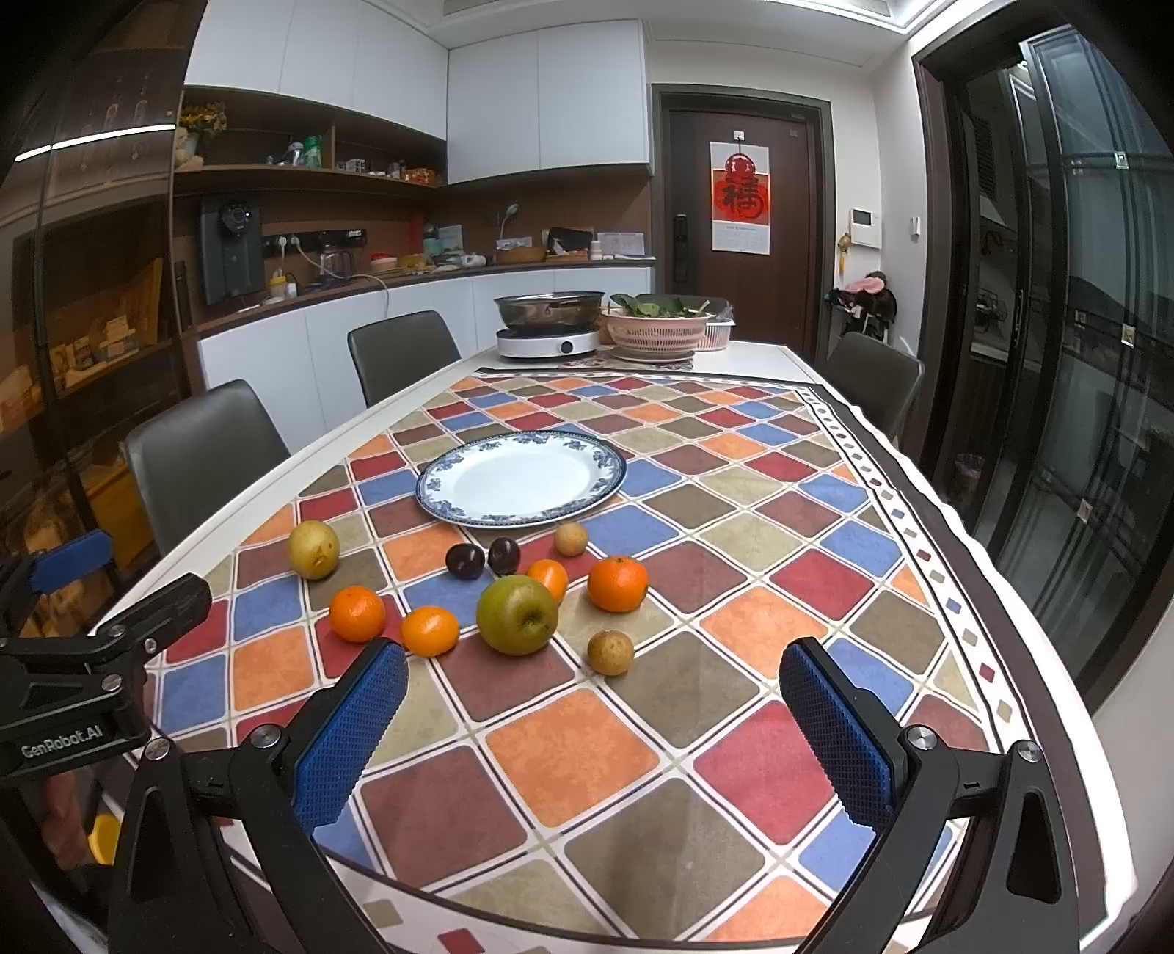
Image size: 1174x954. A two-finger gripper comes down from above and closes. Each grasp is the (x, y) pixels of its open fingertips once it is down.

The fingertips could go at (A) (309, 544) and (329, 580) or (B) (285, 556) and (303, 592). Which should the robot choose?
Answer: A

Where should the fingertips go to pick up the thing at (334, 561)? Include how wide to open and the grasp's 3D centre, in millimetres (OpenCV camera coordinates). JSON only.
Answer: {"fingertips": [[273, 569], [364, 553]], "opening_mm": 90, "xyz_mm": [-231, 47, 324]}

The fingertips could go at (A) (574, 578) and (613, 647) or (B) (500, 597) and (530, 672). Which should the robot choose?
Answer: B

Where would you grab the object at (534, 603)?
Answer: [[464, 621], [581, 632]]

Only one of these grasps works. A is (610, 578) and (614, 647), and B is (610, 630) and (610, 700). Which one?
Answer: B

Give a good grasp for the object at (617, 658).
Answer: [[598, 624], [627, 707]]

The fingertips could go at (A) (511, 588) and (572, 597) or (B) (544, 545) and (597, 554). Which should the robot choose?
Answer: B

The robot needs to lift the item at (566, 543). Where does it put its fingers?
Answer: [[541, 549], [602, 546]]

